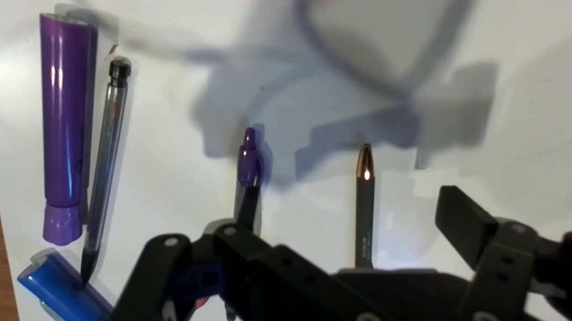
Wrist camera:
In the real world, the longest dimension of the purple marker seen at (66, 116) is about 12.0 cm.
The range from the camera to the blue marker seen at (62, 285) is 20.3 cm.
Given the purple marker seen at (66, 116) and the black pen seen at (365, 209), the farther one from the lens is the black pen.
